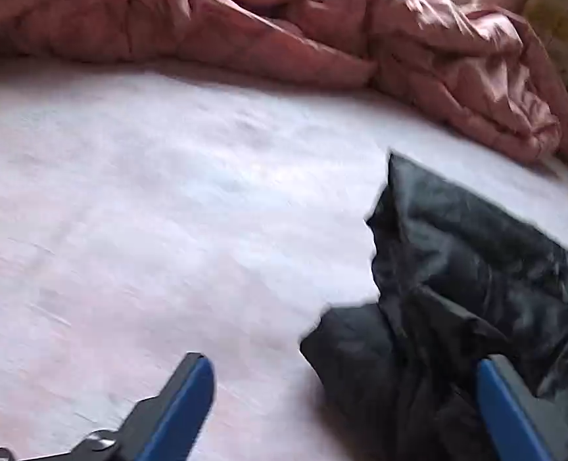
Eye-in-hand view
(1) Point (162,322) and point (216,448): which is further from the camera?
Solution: Point (162,322).
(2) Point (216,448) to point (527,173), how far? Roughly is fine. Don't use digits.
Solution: Seven hundred fifteen millimetres.
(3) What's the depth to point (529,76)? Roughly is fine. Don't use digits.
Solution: Eight hundred one millimetres.
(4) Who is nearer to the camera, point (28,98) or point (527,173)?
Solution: Point (28,98).
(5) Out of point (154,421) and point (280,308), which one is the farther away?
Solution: Point (280,308).
